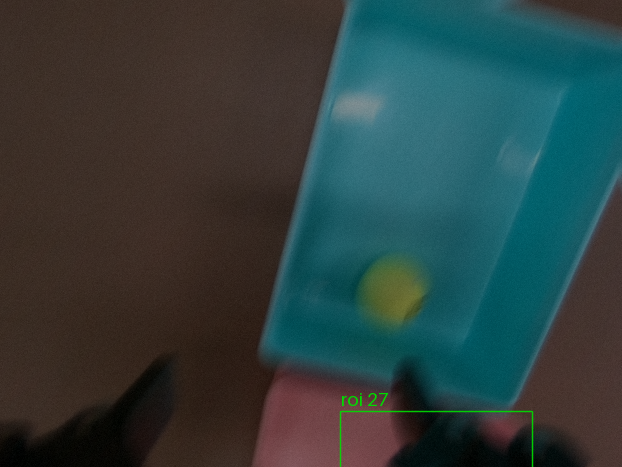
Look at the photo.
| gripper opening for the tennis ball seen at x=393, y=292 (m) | 0.07 |
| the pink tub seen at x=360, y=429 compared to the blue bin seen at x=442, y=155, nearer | blue bin |
